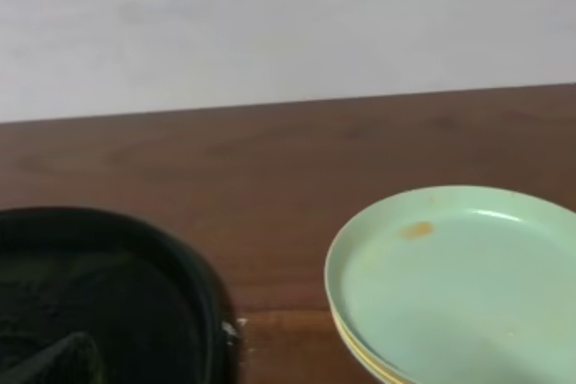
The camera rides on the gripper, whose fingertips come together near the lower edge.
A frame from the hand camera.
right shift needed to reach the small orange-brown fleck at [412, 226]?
Yes

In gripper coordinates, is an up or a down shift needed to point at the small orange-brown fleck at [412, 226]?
Down

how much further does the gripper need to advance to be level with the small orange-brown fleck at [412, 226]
Approximately 0.258 m

